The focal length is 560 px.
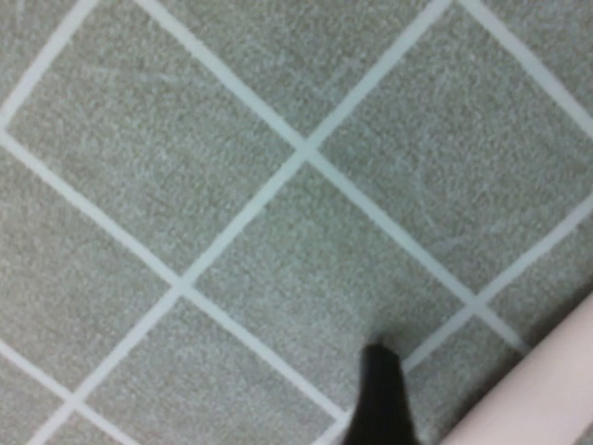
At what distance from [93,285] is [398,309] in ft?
0.219

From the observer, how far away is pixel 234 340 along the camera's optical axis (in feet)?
0.413

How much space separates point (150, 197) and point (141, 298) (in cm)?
2.3

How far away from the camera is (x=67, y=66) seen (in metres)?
0.110

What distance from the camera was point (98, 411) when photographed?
13.2cm

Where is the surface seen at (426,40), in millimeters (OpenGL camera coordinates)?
(25, 37, -107)

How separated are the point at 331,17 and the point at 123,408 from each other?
3.82 inches

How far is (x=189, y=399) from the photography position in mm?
130

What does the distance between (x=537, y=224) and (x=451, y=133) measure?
0.026 metres

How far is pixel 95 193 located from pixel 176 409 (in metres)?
0.053

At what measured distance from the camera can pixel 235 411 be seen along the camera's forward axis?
0.429ft

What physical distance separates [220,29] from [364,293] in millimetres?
61

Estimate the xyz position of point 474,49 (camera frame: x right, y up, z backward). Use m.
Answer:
(0.034, 0.035, -0.107)

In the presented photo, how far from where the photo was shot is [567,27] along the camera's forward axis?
106 mm

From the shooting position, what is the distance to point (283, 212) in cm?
11.7

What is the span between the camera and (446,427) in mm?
130

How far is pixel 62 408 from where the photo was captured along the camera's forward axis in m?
0.132

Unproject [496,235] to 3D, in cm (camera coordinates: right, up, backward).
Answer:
(4.2, 0.0, -11.7)
